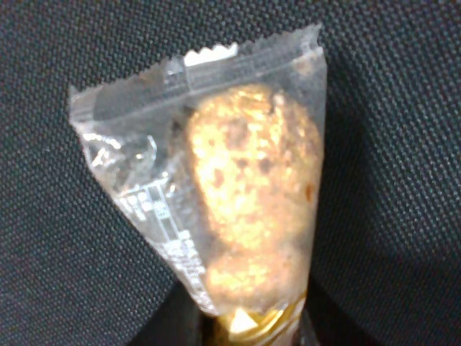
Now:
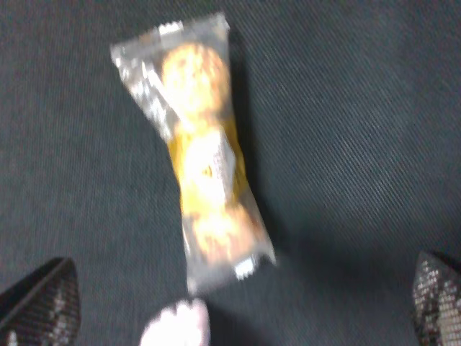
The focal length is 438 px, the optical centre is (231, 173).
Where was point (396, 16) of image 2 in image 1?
out of view
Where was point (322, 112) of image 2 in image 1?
out of view
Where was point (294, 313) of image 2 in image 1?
out of view
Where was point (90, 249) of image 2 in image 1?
out of view
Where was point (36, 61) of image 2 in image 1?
out of view
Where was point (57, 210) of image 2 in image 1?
[10, 301]
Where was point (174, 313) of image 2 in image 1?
out of view
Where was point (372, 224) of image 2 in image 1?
out of view
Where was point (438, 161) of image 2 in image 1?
out of view
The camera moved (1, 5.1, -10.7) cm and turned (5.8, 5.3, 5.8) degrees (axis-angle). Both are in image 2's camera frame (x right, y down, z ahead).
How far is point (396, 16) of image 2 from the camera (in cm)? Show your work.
Same point in image 1: out of view, so can't triangulate
Depth ≈ 22.9 cm
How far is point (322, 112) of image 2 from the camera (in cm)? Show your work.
Same point in image 1: out of view, so can't triangulate
Depth ≈ 24.3 cm
